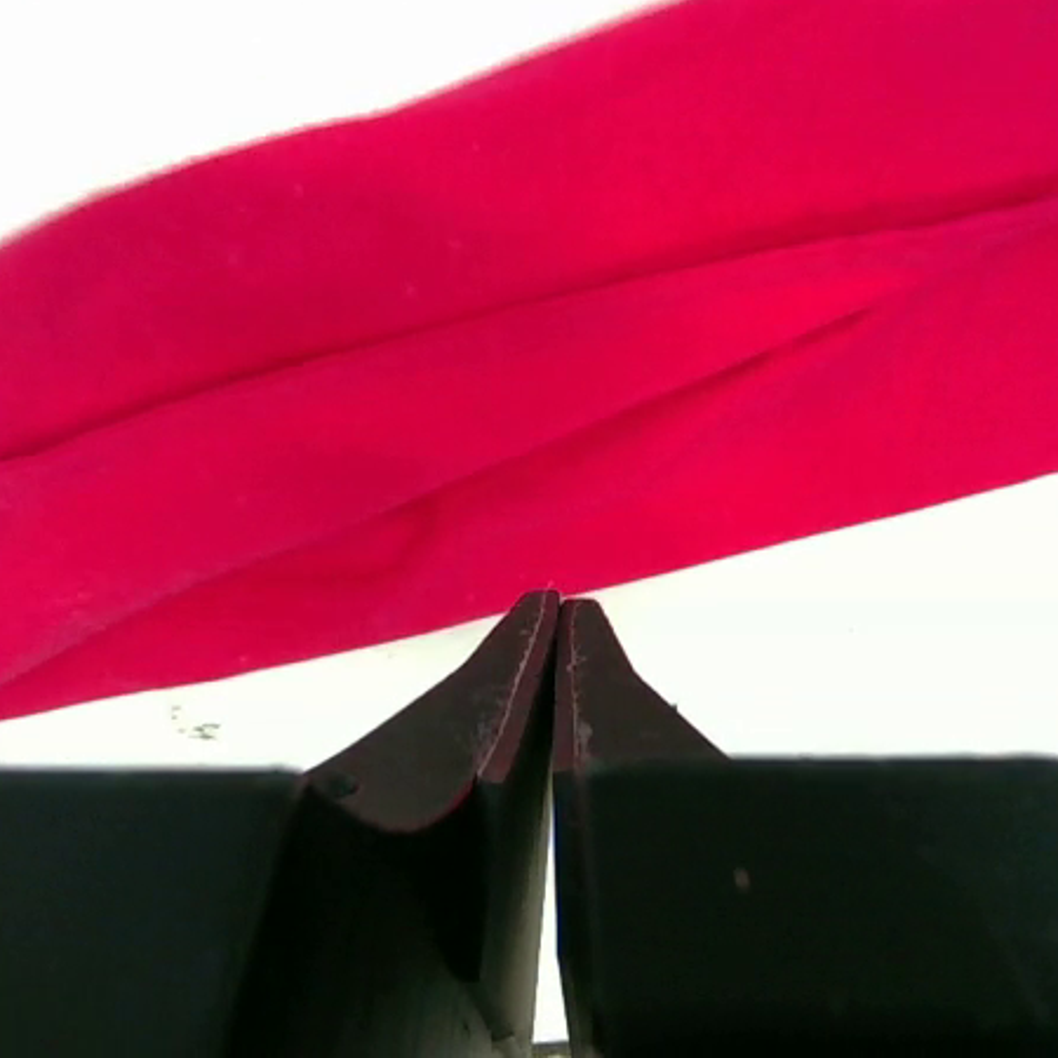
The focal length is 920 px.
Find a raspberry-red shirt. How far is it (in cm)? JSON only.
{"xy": [628, 330], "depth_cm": 27.7}
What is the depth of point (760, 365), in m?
0.298
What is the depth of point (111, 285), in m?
0.234
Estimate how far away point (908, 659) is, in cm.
36.8
